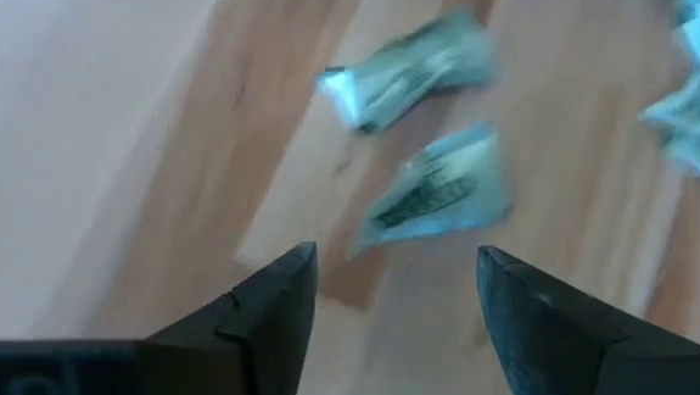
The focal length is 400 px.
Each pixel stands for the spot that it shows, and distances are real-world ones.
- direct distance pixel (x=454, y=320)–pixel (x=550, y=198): 2.1 inches.
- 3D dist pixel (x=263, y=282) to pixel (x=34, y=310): 3.3 inches.
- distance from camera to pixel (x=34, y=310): 4.6 inches.
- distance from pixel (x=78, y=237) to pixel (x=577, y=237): 6.2 inches.
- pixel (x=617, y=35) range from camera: 5.5 inches.
